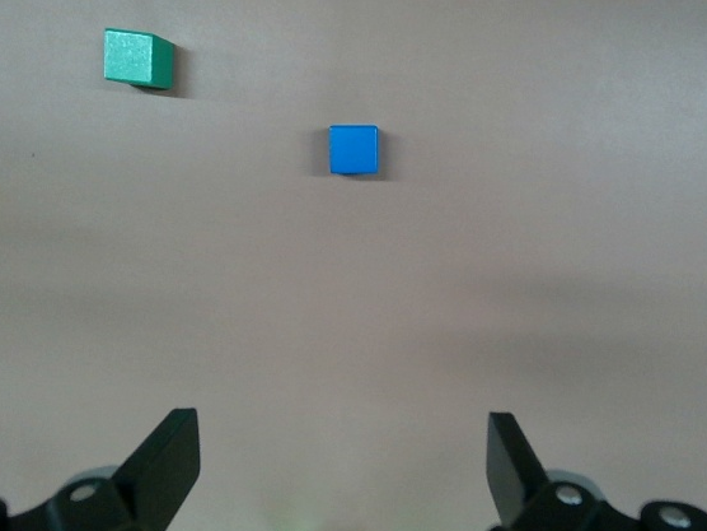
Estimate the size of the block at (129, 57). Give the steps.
Physical size ≈ 6.7 cm
Edges: (104, 54), (173, 63)
Size in the image = √((173 − 104)² + (63 − 54)²) = 70 px
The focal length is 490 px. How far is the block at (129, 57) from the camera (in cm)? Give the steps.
Depth = focal length × physical size / size in the image = 490 × 6.7 / 70 = 46.9 cm
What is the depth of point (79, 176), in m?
0.566
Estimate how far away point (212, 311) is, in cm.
60.1
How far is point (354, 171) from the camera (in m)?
0.512
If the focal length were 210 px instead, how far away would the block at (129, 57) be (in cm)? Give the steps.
Depth = focal length × physical size / size in the image = 210 × 6.7 / 70 = 20.1 cm
